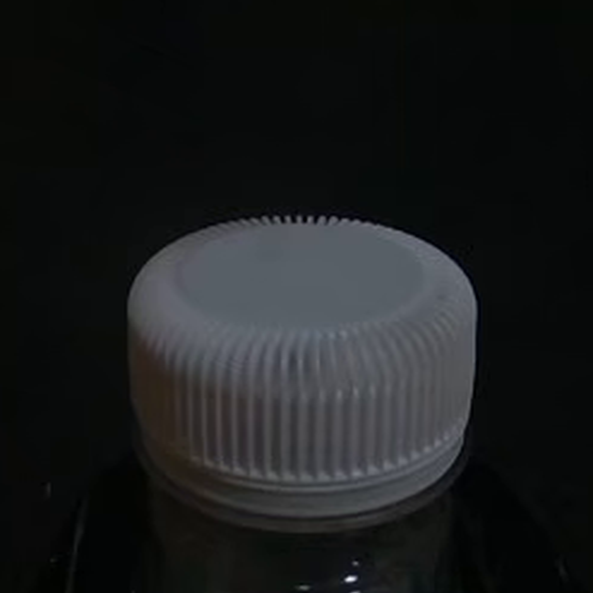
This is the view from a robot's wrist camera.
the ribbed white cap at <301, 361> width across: 27 mm
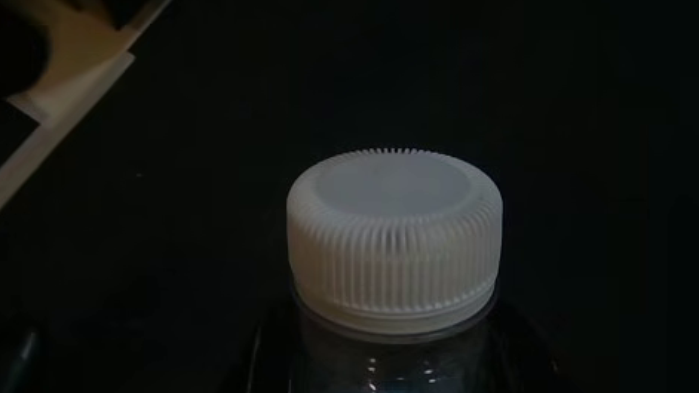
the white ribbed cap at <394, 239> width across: 27 mm
